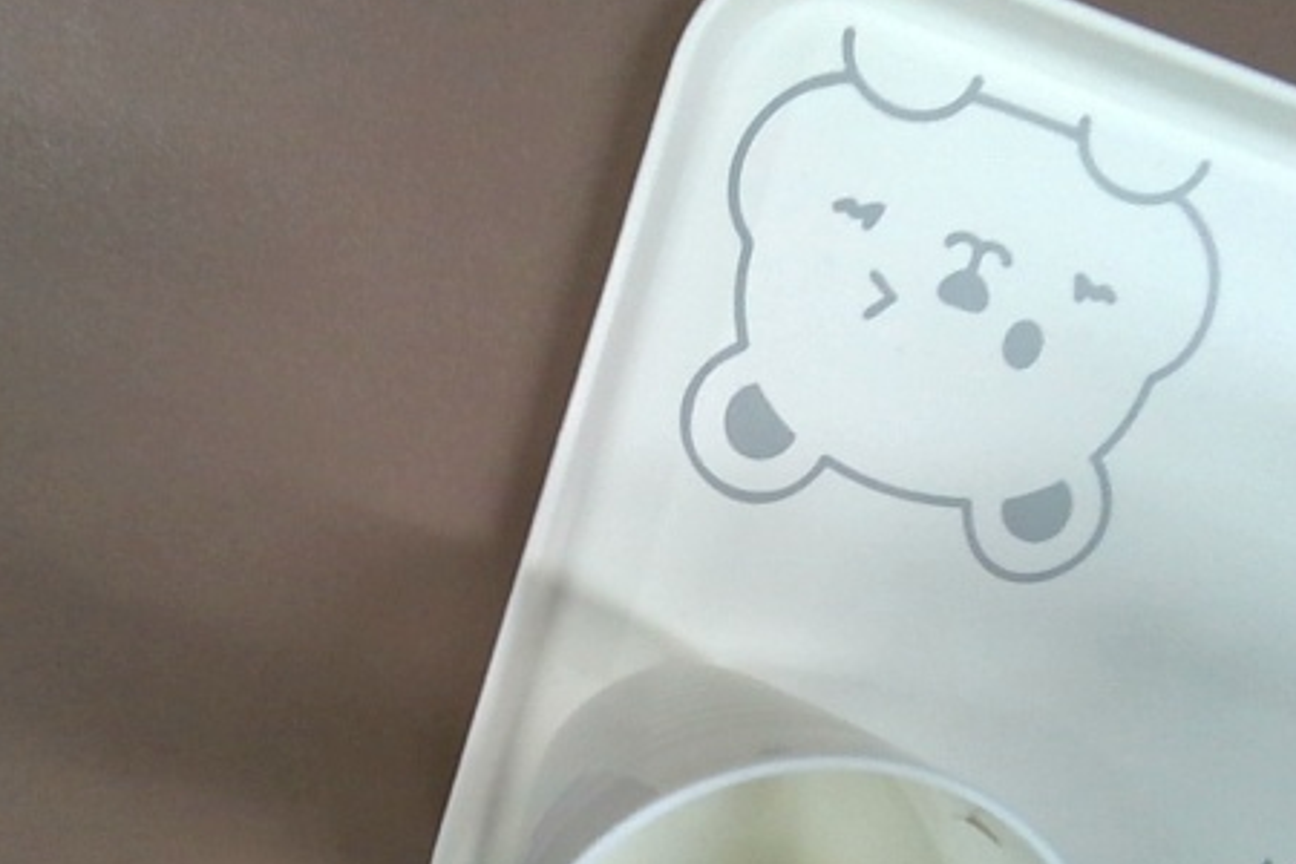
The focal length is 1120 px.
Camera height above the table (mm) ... 222
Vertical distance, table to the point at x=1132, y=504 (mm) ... 0
